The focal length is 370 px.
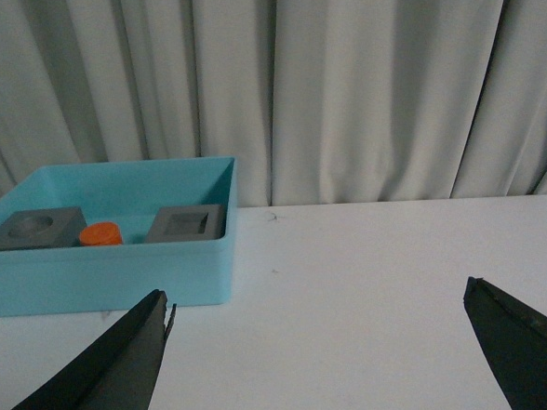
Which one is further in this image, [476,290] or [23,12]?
[23,12]

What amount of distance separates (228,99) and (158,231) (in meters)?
0.23

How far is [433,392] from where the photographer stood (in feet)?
1.15

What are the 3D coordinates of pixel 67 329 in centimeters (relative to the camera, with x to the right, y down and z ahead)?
(-24.1, 14.6, 42.6)

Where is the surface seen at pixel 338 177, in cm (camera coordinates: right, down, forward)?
(11.1, -4.8, 64.1)

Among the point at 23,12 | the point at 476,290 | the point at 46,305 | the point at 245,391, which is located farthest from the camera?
the point at 23,12

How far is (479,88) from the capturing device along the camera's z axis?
554mm

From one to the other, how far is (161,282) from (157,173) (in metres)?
0.23

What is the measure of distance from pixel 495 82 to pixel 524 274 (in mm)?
282

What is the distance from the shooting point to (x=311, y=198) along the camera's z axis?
0.65 metres

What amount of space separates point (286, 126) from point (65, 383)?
0.53m

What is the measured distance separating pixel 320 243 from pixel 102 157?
0.38 metres

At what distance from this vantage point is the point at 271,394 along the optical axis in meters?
0.35

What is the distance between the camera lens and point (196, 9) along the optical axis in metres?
0.47

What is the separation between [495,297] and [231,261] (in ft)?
1.18

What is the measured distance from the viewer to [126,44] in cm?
51.4

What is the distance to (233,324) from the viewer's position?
42.7cm

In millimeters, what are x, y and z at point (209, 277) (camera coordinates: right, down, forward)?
(-73, 83, 421)

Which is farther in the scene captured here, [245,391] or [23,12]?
[23,12]

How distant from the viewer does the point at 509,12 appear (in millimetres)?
502

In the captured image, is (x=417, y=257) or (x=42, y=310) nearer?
(x=42, y=310)

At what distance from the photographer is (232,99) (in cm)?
54.9

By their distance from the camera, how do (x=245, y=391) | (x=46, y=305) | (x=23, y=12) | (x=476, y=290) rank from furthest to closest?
(x=23, y=12) → (x=46, y=305) → (x=245, y=391) → (x=476, y=290)
